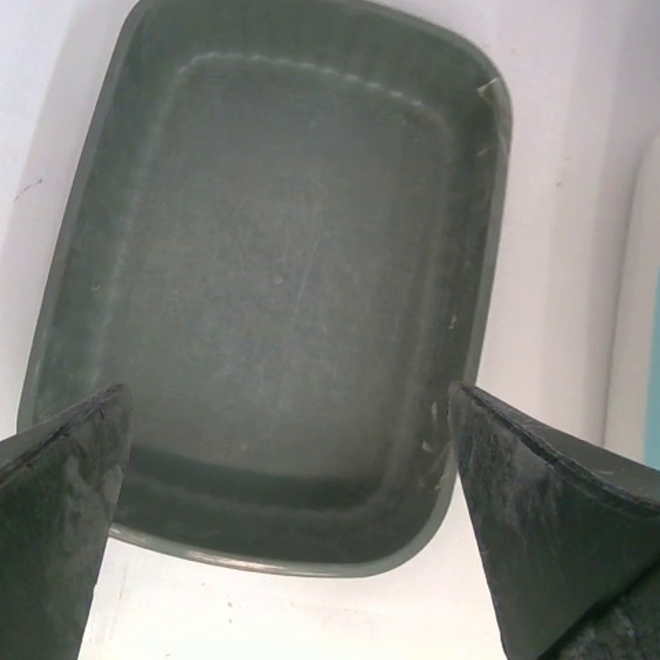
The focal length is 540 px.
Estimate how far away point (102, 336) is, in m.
0.361
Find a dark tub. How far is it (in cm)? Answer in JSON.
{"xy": [279, 261], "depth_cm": 38.0}
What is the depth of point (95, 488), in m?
0.122
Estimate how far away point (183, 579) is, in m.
0.353
